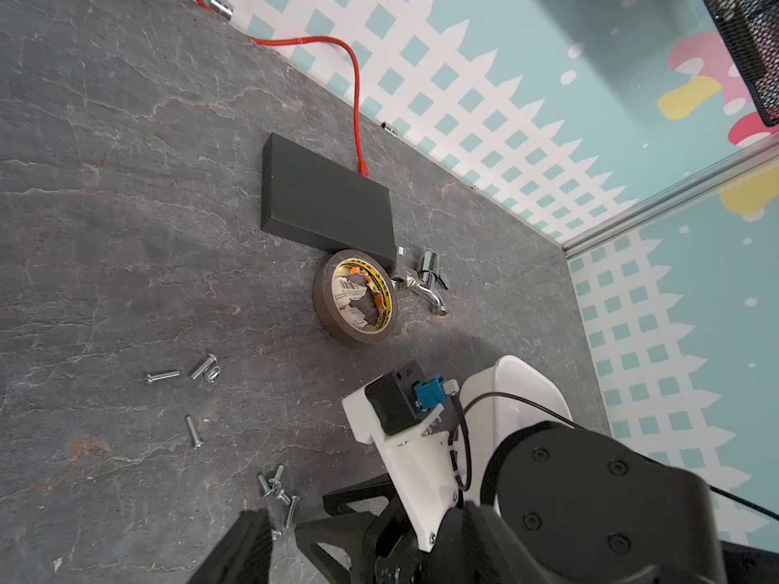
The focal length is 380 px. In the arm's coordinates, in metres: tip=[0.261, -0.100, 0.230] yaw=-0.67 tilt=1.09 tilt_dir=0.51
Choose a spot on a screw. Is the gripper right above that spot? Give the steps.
Screw: pixel (619, 542)
Spot straight below the gripper: (167, 533)
Offset right in the picture ≈ 0.105 m
Offset up in the picture ≈ -0.004 m
Picture right, in the arm's axes = (cos(yaw), sin(yaw)) = (cos(-0.67), sin(-0.67)) = (0.784, -0.621)
Picture up, in the arm's axes = (-sin(yaw), cos(yaw)) = (0.621, 0.784)
Move = offset right * picture right + offset up * picture up = 0.105 * (0.784, -0.621) + (-0.004) * (0.621, 0.784) = (0.080, -0.068) m
Goal = tip + move = (0.261, -0.100) + (0.080, -0.068) = (0.341, -0.168) m
Distance to move = sqrt(0.080^2 + (-0.068)^2) = 0.105 m
Lined up (within 0.02 m)? 0.105 >= 0.02, so no
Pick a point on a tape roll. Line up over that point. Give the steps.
Tape roll: pixel (350, 277)
Spot straight below the gripper: (167, 533)
Offset right in the picture ≈ 0.135 m
Offset up in the picture ≈ 0.233 m
Picture right, in the arm's axes = (cos(yaw), sin(yaw)) = (cos(-0.67), sin(-0.67)) = (0.784, -0.621)
Picture up, in the arm's axes = (-sin(yaw), cos(yaw)) = (0.621, 0.784)
Move = offset right * picture right + offset up * picture up = 0.135 * (0.784, -0.621) + 0.233 * (0.621, 0.784) = (0.251, 0.099) m
Goal = tip + move = (0.261, -0.100) + (0.251, 0.099) = (0.512, -0.001) m
Distance to move = sqrt(0.251^2 + 0.099^2) = 0.270 m
Lined up to begin with (within 0.02 m)? 0.270 >= 0.02, so no
